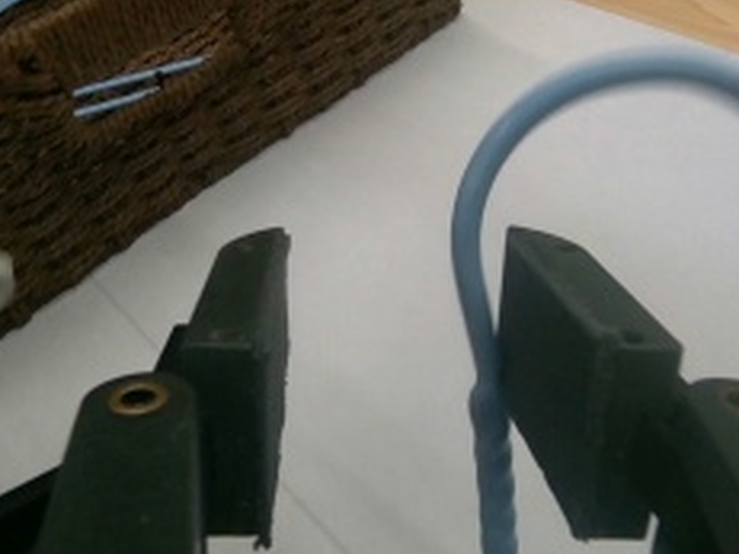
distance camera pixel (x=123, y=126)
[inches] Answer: About 10.7 in
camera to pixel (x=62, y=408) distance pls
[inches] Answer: About 10.3 in
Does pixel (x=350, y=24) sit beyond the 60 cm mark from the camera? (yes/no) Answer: No
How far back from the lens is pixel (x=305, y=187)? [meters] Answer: About 0.323 m
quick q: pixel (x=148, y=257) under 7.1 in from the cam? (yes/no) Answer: No
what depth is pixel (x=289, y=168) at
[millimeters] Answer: About 332 mm
